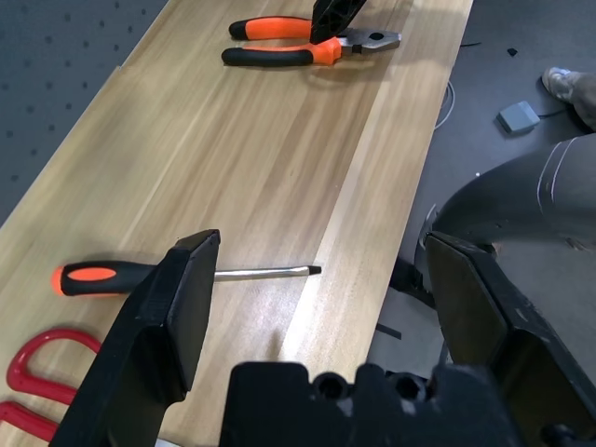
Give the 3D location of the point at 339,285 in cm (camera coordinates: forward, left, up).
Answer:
(24.9, -3.0, -4.2)

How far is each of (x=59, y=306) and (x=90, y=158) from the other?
0.121 metres

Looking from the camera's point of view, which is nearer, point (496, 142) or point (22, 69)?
point (22, 69)

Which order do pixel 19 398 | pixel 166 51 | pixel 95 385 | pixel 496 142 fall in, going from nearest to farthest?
1. pixel 95 385
2. pixel 19 398
3. pixel 166 51
4. pixel 496 142

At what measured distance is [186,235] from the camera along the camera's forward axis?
0.271 metres

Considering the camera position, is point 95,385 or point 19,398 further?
point 19,398

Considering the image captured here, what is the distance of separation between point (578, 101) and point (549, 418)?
1.167m

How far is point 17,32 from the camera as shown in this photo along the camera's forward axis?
0.249 m

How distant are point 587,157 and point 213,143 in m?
0.308

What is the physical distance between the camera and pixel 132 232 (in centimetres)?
27.5

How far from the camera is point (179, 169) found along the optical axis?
0.963 feet

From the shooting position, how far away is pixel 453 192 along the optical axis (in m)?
0.928

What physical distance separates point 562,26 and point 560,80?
25.7 centimetres

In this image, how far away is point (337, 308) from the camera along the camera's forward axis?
243 millimetres

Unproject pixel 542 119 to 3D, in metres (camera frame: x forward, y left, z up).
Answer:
(0.992, -0.675, 0.284)

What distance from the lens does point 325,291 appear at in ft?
0.816

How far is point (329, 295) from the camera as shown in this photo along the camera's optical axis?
0.247 m

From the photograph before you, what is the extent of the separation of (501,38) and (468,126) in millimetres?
349

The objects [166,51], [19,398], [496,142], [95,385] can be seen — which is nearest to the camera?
[95,385]

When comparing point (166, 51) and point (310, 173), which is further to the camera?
point (166, 51)

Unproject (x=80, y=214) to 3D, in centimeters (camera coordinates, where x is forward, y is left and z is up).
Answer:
(28.3, 16.7, 0.7)

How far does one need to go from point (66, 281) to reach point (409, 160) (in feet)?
0.845

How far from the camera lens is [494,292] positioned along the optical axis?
0.284 ft
